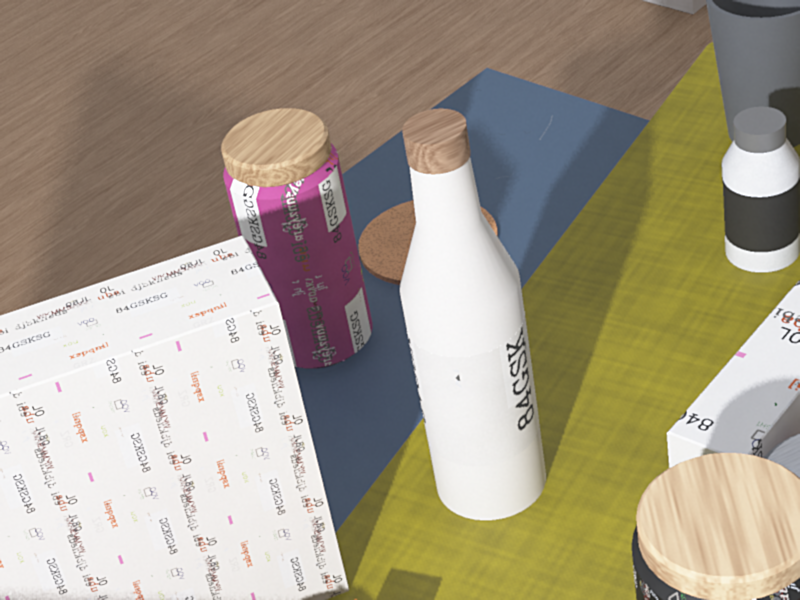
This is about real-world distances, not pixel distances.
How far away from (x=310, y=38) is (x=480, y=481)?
2.059 m

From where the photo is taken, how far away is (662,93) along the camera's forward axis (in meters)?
2.590

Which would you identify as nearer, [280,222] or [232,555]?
[232,555]

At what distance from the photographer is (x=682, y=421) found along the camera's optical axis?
0.896 m

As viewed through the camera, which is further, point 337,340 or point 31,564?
point 337,340

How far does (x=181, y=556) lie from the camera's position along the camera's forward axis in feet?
2.757

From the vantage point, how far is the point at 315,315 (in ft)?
3.306

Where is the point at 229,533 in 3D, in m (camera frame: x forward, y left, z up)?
(0.843, 0.083, -0.114)

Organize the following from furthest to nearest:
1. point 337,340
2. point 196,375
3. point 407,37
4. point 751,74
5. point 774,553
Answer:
point 407,37
point 751,74
point 337,340
point 196,375
point 774,553

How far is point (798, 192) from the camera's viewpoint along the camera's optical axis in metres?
1.027

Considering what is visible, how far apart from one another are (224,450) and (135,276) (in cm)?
9.2

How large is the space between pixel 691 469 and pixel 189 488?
23.6cm

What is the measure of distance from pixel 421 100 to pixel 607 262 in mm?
1626

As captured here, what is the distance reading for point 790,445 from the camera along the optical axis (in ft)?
2.889

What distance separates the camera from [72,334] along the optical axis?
779 millimetres

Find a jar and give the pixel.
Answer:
(299, 231)

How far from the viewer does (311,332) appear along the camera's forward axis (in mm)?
1015

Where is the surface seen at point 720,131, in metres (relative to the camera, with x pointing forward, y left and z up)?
(1.173, -0.218, 0.115)
